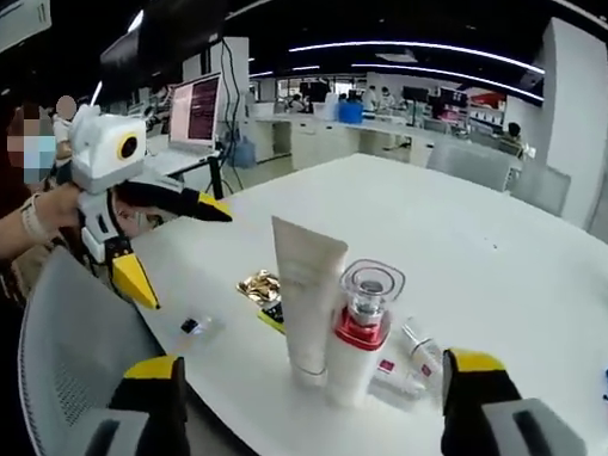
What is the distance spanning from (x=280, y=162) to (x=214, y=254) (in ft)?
11.646

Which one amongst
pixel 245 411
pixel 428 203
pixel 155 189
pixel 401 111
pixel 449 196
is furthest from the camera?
pixel 401 111

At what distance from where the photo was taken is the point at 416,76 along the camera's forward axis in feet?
14.461

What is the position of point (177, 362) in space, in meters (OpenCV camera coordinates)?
(-0.055, 0.056, 0.086)

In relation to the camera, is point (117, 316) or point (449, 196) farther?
point (449, 196)

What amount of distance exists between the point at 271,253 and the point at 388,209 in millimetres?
341

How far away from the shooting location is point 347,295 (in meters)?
0.160

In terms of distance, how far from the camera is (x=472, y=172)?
3.493 ft

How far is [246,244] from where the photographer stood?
49.6cm

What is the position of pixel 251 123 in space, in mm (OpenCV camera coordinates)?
(-821, -1628, 3618)

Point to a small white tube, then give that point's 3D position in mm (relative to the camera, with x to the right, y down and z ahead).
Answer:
[419, 347], at (133, 137, 243)

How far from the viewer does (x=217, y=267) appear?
42.7 cm

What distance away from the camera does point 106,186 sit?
184 mm

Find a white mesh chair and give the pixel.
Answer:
(66, 342)

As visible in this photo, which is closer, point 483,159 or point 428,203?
point 428,203

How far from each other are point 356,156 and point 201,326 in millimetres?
1068

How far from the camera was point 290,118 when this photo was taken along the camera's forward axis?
3.117m

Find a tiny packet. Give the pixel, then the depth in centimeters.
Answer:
[194,325], 30.8 centimeters

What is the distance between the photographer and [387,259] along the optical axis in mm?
442

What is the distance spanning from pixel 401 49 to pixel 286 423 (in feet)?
18.735

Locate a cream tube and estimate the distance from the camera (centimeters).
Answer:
(308, 300), 17.8 centimeters

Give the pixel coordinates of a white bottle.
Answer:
(360, 334)
